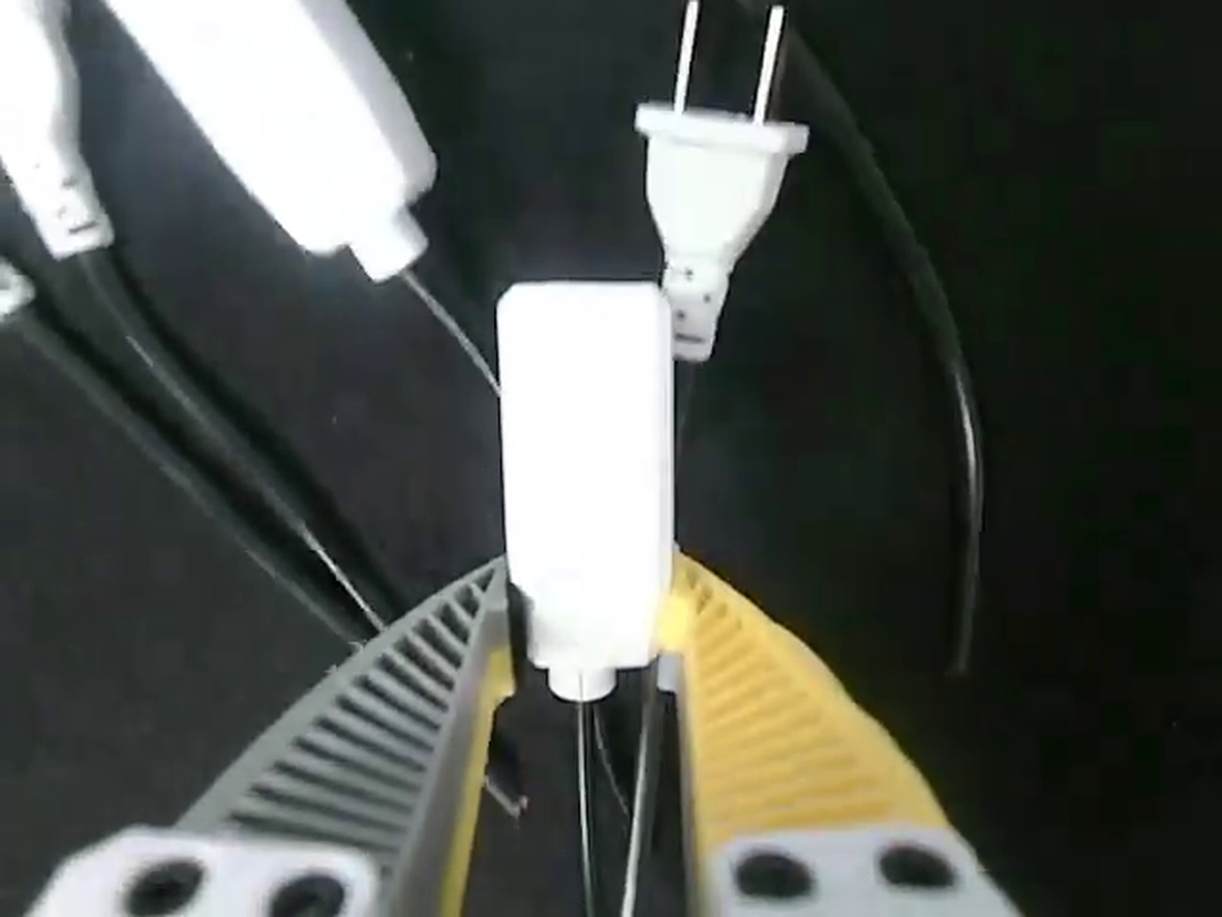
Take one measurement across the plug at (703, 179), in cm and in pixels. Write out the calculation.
Physical size: about 1.9 cm
Endpoints: (646, 188), (784, 168)
Size in pixels = sqrt((784 - 646)^2 + (188 - 168)^2) = 139 px
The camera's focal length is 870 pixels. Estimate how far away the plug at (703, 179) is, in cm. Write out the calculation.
Distance from the camera = focal length * physical size / size in pixels = 870 * 1.9 / 139 = 11.9 cm
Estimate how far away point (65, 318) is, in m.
0.146
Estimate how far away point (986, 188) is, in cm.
13.3
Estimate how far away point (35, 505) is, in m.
0.156
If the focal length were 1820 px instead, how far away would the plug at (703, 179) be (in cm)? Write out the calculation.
Distance from the camera = focal length * physical size / size in pixels = 1820 * 1.9 / 139 = 24.9 cm
